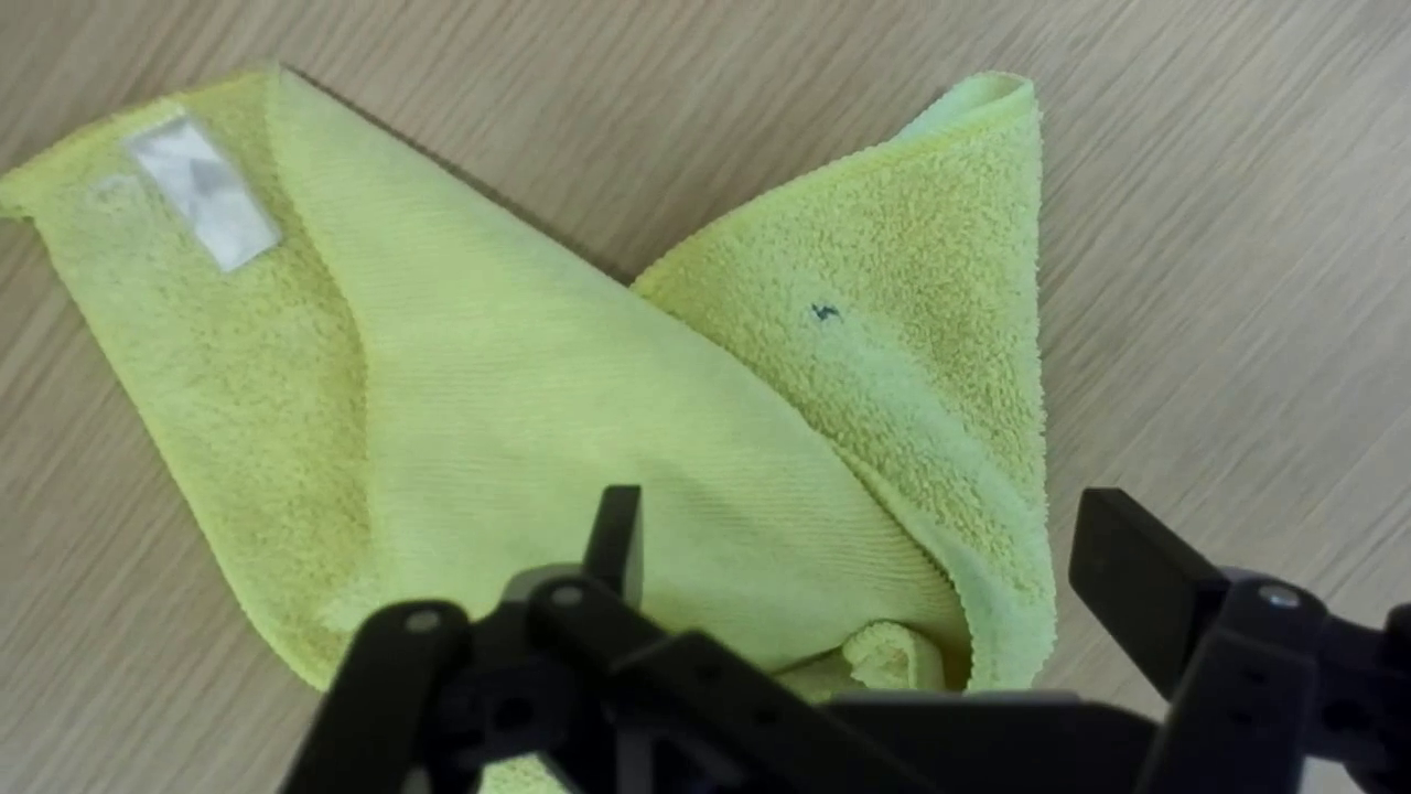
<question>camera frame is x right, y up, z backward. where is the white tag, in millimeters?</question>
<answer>-125, 53, -201</answer>
